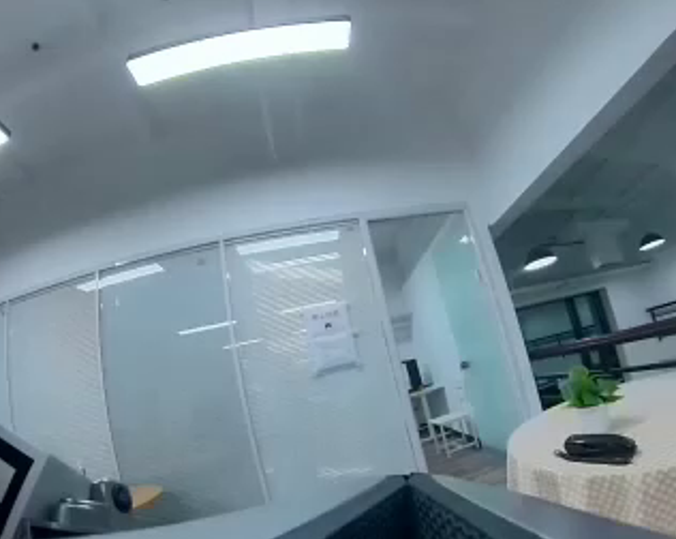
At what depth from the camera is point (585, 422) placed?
708mm

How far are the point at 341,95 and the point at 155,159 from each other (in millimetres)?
1740

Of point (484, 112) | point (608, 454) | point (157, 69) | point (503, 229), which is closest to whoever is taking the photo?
point (608, 454)

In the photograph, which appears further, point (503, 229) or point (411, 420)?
point (503, 229)

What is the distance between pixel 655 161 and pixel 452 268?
160.21 inches

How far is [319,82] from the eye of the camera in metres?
2.775

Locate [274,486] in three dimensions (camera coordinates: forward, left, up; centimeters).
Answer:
(191.8, 48.6, -144.5)

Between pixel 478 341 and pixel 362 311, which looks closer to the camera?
pixel 362 311

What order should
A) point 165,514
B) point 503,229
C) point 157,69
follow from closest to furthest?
point 157,69
point 165,514
point 503,229

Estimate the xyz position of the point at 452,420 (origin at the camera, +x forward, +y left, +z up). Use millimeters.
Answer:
(3278, -1282, -1738)

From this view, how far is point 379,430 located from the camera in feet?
6.753

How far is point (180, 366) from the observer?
2.198 m

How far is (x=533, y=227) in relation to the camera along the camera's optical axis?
5.212 meters

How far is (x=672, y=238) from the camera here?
393.6 centimetres

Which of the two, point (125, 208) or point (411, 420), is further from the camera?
point (125, 208)

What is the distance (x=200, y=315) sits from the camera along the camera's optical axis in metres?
2.330

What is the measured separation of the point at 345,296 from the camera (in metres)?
2.390

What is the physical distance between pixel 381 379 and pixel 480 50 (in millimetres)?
2732

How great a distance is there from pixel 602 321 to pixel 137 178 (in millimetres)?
8099

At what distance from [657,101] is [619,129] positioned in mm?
608

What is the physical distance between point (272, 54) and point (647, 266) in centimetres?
778.9

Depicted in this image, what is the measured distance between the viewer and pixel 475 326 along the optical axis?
2.677m

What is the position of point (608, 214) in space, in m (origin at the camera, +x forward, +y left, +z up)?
(4.666, -4.877, 1.193)
